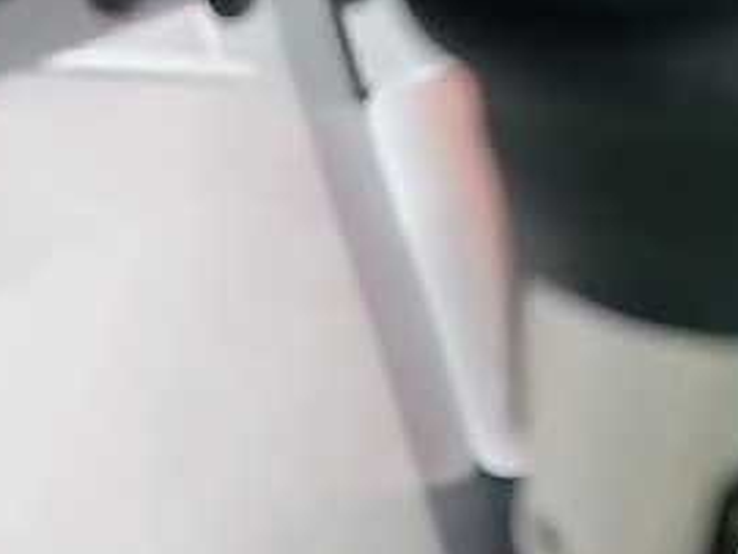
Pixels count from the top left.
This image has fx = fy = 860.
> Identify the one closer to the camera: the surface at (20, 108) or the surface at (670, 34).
the surface at (670, 34)
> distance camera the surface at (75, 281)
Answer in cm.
approx. 65.8 cm
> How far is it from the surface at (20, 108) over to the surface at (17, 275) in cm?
approx. 15.4 cm
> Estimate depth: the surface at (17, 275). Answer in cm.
approx. 59.4 cm
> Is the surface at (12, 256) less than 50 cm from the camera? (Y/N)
N
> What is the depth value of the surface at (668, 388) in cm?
approx. 9.7 cm
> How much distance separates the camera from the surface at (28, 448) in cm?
approx. 55.6 cm
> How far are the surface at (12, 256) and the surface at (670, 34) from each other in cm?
approx. 59.8 cm
